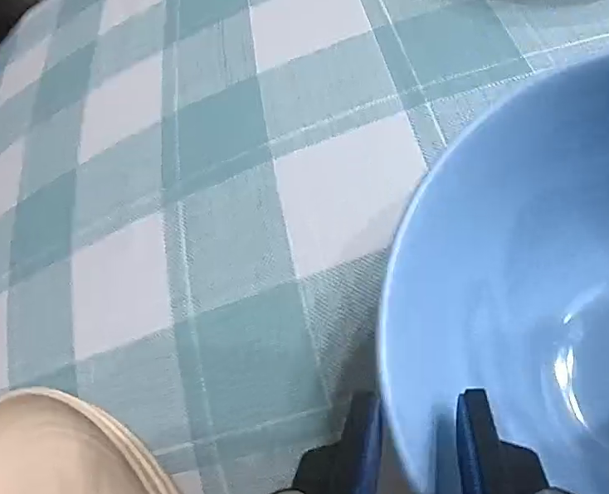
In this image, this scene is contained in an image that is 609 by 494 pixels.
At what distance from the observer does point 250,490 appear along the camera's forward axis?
21.6 cm

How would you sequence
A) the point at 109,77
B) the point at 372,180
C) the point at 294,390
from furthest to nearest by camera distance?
1. the point at 109,77
2. the point at 372,180
3. the point at 294,390

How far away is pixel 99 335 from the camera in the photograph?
0.282m

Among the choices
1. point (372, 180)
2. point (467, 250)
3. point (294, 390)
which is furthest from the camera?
point (372, 180)

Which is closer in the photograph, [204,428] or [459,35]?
[204,428]

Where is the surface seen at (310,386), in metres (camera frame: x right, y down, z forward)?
(0.002, 0.063, 0.225)

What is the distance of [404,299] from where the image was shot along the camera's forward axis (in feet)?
0.434

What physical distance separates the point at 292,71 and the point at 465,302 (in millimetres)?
210

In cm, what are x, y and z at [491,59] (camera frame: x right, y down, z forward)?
(10.1, -10.8, 25.9)

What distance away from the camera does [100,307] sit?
11.40 inches

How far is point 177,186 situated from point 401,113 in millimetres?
138

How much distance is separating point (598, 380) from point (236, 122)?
24.3 centimetres

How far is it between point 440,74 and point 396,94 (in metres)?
0.027

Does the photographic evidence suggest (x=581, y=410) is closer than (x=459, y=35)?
Yes

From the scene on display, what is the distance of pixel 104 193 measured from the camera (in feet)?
1.068

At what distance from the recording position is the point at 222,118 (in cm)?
31.0

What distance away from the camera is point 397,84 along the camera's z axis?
0.274 meters

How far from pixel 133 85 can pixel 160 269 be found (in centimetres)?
16.4

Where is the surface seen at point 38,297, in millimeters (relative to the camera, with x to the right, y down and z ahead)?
(-185, 31, 316)

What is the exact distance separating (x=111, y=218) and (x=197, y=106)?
90mm

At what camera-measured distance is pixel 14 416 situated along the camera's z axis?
241 millimetres

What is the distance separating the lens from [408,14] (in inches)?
11.59

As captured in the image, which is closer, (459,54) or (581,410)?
(581,410)
